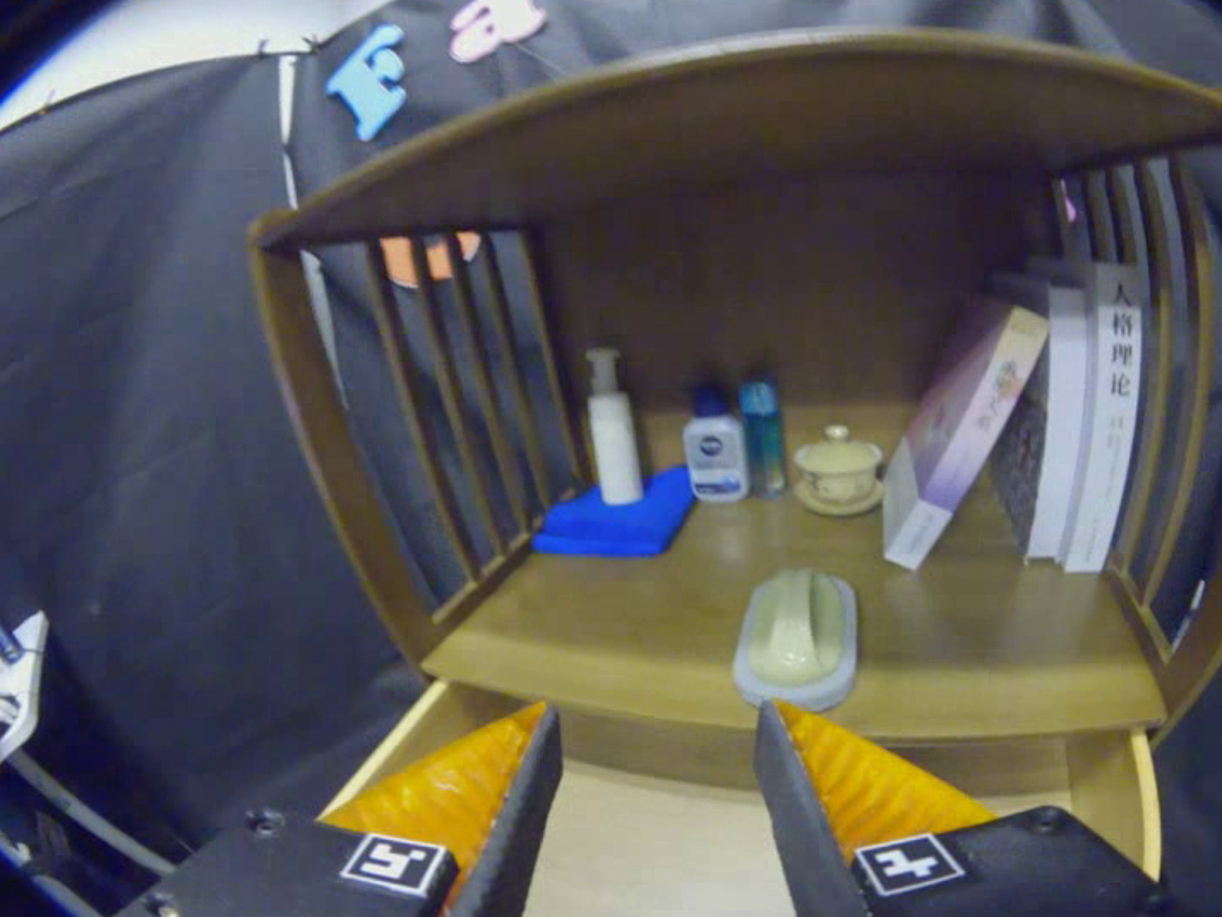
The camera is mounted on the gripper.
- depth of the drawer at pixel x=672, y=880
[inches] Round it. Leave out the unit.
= 12
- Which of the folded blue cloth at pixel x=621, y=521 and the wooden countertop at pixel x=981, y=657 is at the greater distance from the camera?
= folded blue cloth
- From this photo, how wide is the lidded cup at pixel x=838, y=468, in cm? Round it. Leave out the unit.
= 8
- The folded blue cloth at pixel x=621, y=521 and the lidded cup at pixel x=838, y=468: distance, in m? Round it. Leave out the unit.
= 0.21
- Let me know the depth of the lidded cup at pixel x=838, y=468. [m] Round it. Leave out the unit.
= 0.49
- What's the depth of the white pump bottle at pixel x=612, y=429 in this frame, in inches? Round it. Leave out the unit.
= 23
